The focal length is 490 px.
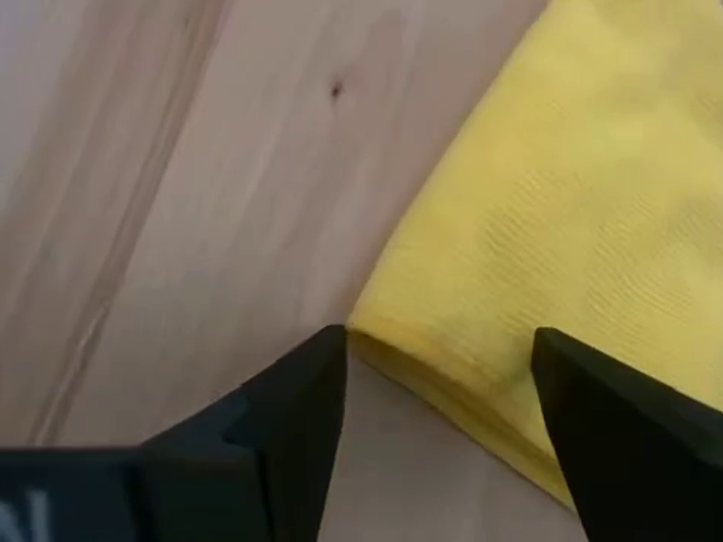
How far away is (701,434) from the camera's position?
0.06 meters

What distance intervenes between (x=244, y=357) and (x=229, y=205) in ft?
0.11

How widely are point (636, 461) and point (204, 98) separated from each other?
0.371ft

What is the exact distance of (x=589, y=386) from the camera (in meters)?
0.08

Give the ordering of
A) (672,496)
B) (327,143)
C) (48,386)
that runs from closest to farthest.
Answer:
(672,496)
(48,386)
(327,143)

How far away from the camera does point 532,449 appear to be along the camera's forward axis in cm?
11.6

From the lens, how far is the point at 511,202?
0.402 feet

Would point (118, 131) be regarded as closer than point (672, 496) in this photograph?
No

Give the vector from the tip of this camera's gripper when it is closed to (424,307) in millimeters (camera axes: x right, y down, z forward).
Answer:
(-6, -10, 5)

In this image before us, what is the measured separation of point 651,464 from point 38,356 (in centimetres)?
11.1

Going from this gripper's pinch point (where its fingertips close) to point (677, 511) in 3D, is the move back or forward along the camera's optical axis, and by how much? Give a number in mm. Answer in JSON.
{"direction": "back", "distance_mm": 48}

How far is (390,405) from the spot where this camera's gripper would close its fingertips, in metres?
0.02

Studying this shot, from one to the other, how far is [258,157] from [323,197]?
1.8 centimetres

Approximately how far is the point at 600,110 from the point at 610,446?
0.324 ft

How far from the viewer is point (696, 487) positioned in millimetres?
56

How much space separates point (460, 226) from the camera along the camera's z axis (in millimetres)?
118

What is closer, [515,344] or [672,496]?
[672,496]

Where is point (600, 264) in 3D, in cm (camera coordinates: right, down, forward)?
(6.4, -0.2, 12.6)

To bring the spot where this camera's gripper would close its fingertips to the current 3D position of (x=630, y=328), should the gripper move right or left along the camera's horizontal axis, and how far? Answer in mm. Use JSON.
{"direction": "right", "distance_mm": 53}

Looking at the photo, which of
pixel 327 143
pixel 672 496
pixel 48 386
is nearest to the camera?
pixel 672 496

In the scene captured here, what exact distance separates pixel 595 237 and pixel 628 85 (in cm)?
5.0

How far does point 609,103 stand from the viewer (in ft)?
0.44

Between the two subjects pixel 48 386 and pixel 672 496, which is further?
pixel 48 386

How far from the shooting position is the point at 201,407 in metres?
0.11

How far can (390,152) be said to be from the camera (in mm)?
125

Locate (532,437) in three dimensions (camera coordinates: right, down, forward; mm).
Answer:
(41, 40, 114)

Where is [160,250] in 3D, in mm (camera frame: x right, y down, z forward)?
(-43, -4, 109)
